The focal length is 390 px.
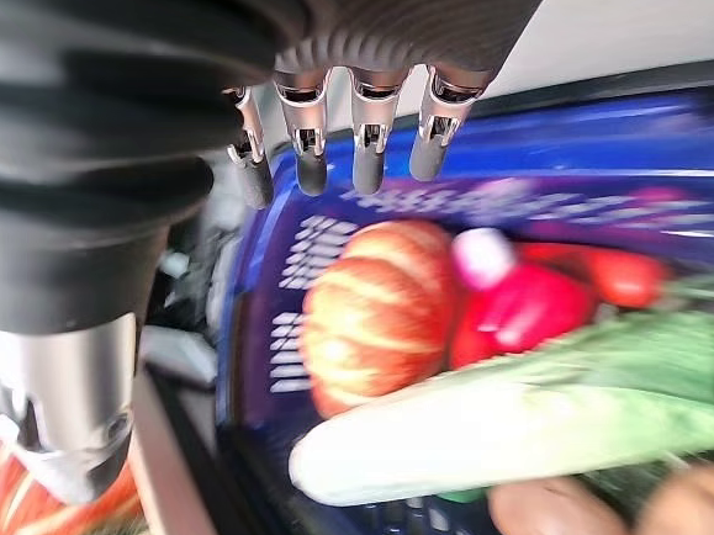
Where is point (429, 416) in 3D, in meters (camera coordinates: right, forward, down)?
(0.049, 0.259, 0.100)

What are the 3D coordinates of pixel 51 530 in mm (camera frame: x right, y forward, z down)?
(-249, 297, 215)

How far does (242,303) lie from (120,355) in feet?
1.209

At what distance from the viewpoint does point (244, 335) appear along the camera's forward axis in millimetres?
421

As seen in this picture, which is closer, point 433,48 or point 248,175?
point 433,48

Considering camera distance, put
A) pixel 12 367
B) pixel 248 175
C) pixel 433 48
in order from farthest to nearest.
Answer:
1. pixel 248 175
2. pixel 433 48
3. pixel 12 367

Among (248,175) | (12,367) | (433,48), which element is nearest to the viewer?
(12,367)

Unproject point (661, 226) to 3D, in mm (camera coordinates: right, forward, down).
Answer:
(172, 229, -23)

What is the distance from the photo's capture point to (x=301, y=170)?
0.164m

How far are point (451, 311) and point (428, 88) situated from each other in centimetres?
24.8

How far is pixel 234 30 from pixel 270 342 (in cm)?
40.7

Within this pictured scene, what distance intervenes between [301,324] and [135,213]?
1.340 ft

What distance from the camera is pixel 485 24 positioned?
8.3 centimetres

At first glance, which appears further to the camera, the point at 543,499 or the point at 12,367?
the point at 543,499

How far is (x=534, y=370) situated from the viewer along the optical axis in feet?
0.780

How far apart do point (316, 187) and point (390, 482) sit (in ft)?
0.702

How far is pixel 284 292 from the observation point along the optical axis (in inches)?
17.24

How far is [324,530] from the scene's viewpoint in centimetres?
28.6

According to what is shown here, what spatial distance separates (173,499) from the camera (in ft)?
0.921

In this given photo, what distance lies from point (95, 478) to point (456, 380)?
230mm

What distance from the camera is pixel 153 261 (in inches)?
2.43

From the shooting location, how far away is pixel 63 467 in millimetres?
61

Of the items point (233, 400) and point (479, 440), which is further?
point (233, 400)
